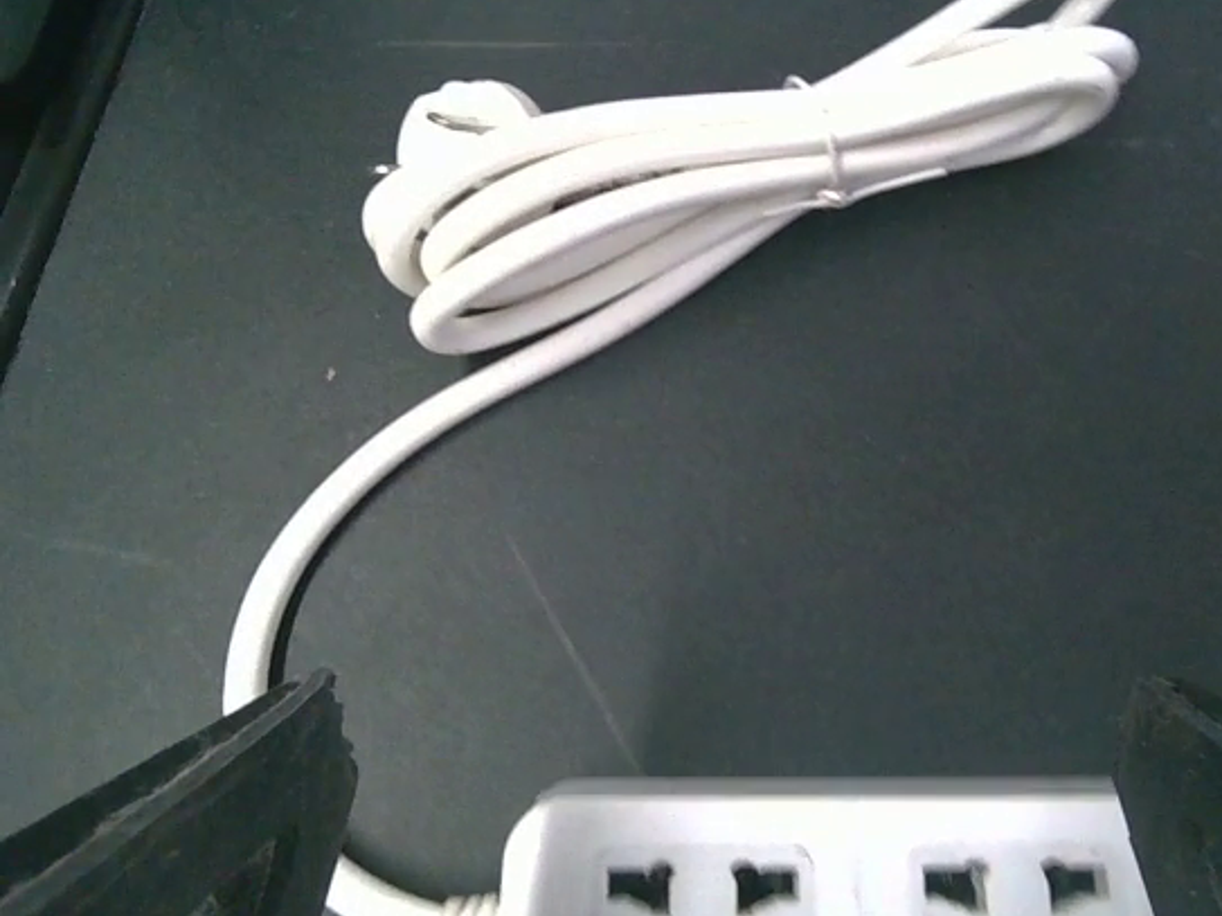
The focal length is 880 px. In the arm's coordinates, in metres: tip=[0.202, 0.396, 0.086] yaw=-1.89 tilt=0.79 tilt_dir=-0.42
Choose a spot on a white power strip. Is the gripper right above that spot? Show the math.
White power strip: at (622, 867)
Spot straight below the gripper: (692, 723)
Error right in the picture: about -0.012 m
Error up in the picture: about -0.022 m
Picture right, in the arm's axes = (cos(yaw), sin(yaw)) = (cos(-1.89), sin(-1.89)) = (-0.314, -0.949)
Picture up, in the arm's axes = (-sin(yaw), cos(yaw)) = (0.949, -0.314)
Move = error right * picture right + error up * picture up = -0.012 * (-0.314, -0.949) + (-0.022) * (0.949, -0.314) = (-0.017, 0.018) m
New position = tip + move = (0.202, 0.396) + (-0.017, 0.018) = (0.185, 0.414) m
Distance to move = sqrt((-0.017)^2 + 0.018^2) = 0.025 m
Lined up (within 0.02 m)? 0.025 >= 0.02, so no
